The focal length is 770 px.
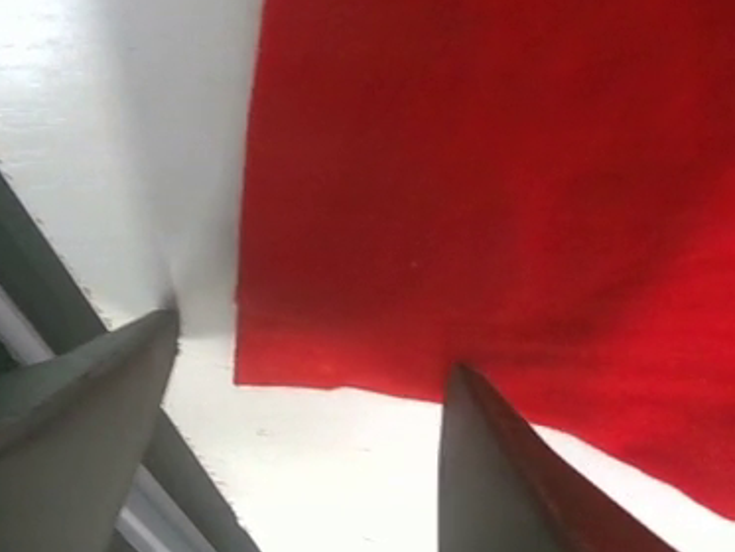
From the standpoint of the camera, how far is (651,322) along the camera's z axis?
126 mm

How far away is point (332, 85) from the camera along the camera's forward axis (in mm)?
96

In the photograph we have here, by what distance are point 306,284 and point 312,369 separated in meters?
0.025

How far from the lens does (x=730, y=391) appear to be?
0.463 ft

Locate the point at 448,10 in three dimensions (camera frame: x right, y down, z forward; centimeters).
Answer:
(0.9, -3.0, 8.8)

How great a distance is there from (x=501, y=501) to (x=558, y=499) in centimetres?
1.2

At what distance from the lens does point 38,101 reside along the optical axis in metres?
0.105

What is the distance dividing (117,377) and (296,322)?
3.2cm

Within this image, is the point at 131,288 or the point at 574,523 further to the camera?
the point at 131,288

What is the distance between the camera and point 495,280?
12.2cm

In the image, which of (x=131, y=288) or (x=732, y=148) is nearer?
(x=732, y=148)

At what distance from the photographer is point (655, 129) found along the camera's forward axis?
98 millimetres

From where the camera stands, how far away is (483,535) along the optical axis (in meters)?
0.107

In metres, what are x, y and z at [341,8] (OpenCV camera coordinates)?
(-0.003, -0.031, 0.089)

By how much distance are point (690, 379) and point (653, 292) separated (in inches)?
1.06

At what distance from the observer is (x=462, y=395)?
5.15 inches

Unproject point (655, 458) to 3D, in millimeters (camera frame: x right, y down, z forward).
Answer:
(58, 36, 161)

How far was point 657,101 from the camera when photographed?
0.095 m

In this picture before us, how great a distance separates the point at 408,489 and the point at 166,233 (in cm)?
11.9

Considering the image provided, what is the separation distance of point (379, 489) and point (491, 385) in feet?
0.319
